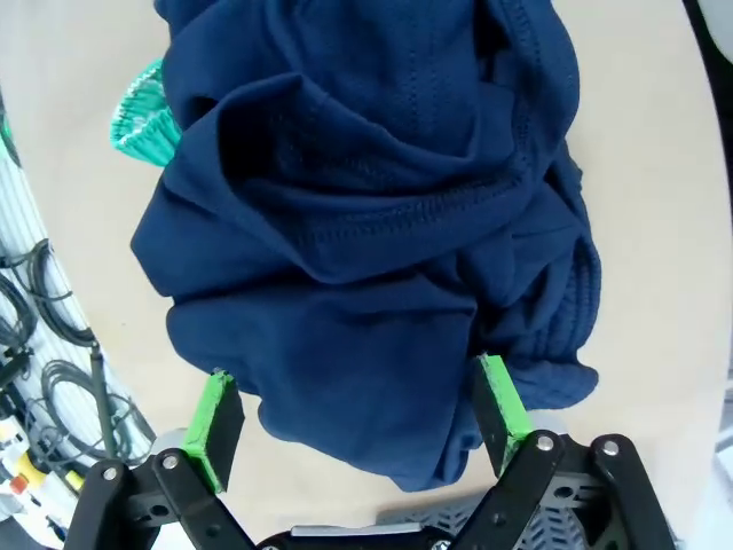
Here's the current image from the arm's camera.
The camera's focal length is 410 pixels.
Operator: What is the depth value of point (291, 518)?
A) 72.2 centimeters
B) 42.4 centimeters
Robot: B
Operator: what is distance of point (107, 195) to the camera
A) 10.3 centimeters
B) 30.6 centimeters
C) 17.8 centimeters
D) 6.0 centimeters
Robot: B
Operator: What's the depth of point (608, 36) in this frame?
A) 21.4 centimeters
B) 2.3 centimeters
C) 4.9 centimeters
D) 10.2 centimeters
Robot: A
